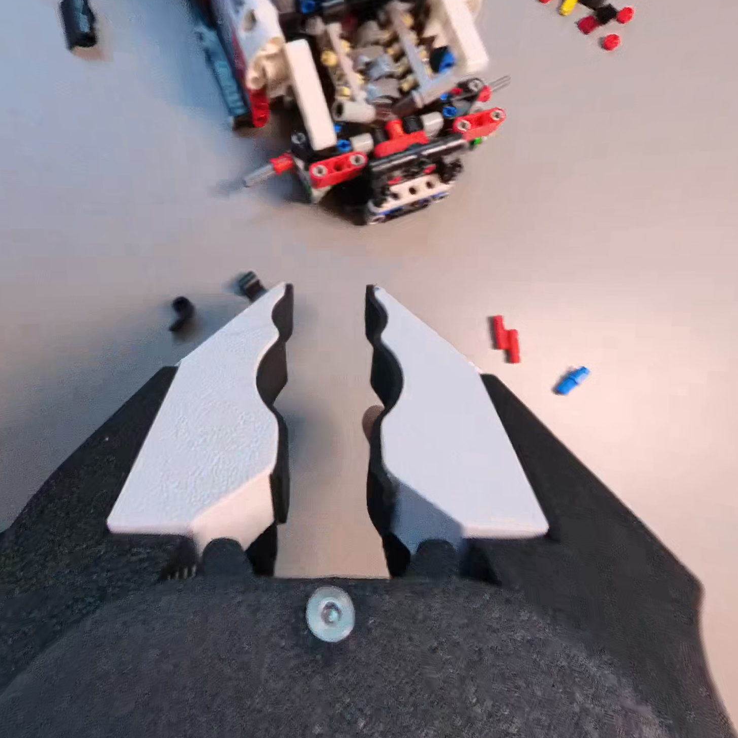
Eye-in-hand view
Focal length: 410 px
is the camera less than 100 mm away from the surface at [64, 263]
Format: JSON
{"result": false}
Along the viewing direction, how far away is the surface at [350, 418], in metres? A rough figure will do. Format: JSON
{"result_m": 0.18}
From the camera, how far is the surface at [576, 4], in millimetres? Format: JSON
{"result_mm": 211}
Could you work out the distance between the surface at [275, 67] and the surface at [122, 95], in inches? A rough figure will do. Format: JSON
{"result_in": 3}
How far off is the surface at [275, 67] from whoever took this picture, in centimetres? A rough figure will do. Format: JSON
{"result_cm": 15}
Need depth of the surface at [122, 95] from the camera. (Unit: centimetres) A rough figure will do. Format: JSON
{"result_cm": 17}
